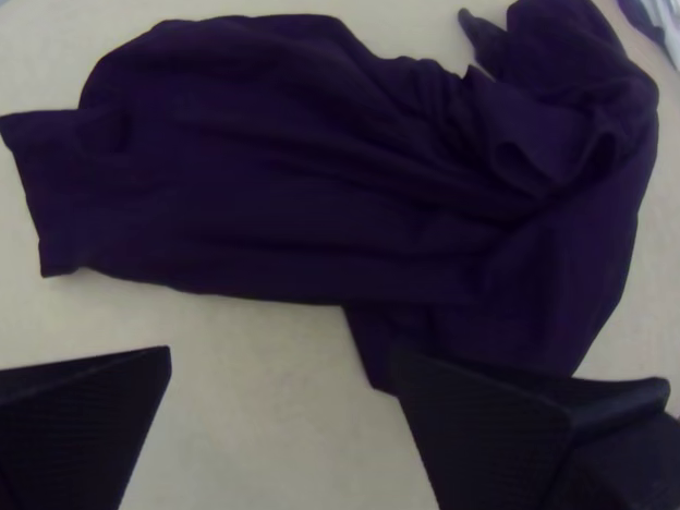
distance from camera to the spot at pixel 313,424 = 213 mm
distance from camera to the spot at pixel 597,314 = 177 mm
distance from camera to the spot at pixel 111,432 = 66 mm
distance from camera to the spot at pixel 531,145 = 177 mm
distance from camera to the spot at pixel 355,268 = 210 mm
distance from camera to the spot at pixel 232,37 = 193 mm
